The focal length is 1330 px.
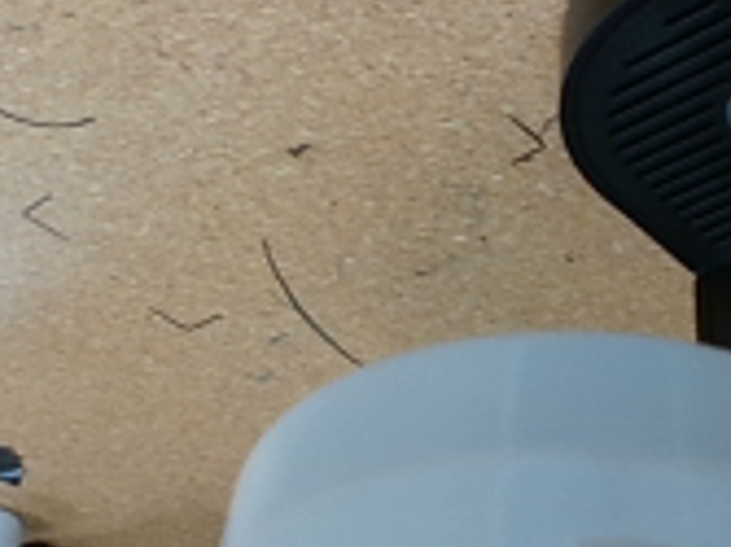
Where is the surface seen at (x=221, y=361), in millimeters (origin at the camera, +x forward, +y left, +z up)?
(545, 58, -35)

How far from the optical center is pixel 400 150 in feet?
1.391

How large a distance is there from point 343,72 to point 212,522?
1.124ft

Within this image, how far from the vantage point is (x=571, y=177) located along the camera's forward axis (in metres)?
0.425

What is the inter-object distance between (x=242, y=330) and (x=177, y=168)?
0.098m

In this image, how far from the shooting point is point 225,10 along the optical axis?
382 mm

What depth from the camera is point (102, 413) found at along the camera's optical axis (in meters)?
0.593

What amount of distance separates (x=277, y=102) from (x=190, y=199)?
62 millimetres

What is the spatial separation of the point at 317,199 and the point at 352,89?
2.24 inches

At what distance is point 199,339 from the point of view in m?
0.533

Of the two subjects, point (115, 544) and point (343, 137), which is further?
point (115, 544)

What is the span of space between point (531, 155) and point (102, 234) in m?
0.158

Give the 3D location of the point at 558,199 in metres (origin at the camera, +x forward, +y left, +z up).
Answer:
(0.435, -0.063, 0.024)

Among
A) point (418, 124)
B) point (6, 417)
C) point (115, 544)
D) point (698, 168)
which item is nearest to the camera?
point (698, 168)

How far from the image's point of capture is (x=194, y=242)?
47.9 cm

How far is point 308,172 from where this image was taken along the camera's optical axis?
43.8cm

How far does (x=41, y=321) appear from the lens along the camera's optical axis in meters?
0.534

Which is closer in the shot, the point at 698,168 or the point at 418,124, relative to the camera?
the point at 698,168

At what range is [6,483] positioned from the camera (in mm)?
662

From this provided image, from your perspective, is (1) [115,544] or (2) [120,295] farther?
(1) [115,544]

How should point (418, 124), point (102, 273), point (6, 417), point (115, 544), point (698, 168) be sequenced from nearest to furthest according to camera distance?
point (698, 168) < point (418, 124) < point (102, 273) < point (6, 417) < point (115, 544)

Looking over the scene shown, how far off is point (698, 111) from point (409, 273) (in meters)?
0.155

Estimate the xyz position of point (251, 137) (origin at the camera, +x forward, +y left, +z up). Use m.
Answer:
(0.427, 0.036, 0.043)
